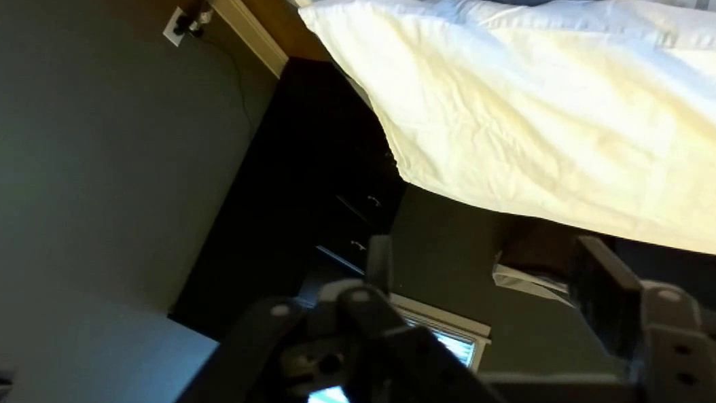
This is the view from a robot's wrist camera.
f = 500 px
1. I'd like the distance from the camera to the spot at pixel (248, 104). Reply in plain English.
2.02 metres or so.
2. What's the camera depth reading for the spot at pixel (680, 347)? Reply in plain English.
The depth is 0.09 metres.
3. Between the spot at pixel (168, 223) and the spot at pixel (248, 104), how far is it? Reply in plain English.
About 0.56 metres, straight-line.
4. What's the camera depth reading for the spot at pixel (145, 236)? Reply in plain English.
It's about 1.76 metres away.
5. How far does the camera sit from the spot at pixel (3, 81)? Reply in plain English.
1.36 metres.
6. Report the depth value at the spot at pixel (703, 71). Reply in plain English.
The spot at pixel (703, 71) sits about 0.37 metres away.
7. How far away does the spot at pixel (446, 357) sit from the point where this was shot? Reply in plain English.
Around 0.09 metres.
